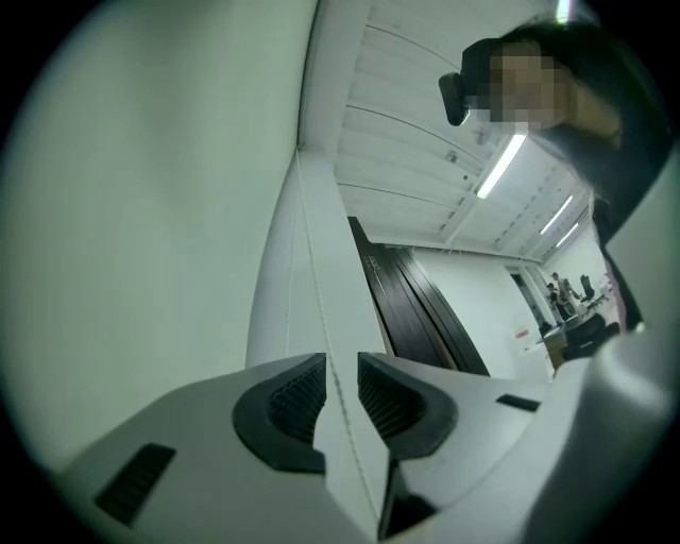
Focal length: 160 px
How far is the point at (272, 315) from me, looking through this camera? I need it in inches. 10.6 in.
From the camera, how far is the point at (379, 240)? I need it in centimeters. 210.0 cm.
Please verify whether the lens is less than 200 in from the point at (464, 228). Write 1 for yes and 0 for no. 1
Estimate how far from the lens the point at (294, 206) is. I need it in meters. 0.491 m.
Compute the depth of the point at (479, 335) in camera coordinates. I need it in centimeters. 164.2 cm.
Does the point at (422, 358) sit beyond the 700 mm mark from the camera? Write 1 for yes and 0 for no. 0
